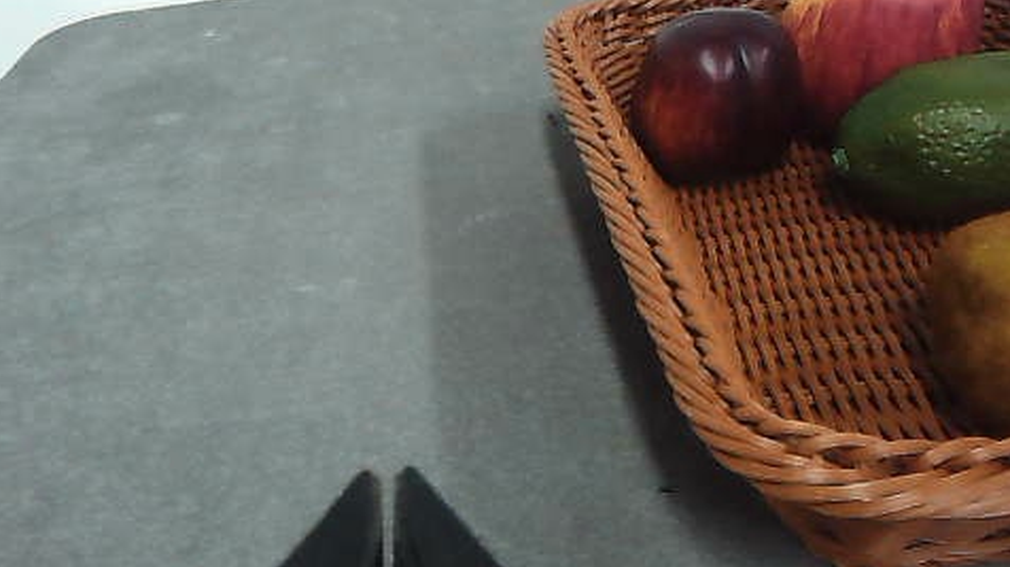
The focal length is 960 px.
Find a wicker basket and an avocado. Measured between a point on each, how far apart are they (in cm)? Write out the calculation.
Wicker basket: at (777, 291), depth: about 31.6 cm
Avocado: at (947, 143), depth: about 30.9 cm
Offset across the image: about 7.0 cm
Depth offset = 31.6 - 30.9 = 0.7 cm
Straight-line distance = sqrt(offset across the image^2 + depth offset^2) = sqrt(7.0^2 + 0.7^2) = 7.0 cm
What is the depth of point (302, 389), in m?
0.324
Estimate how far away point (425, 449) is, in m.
0.293
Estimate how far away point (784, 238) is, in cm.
34.1
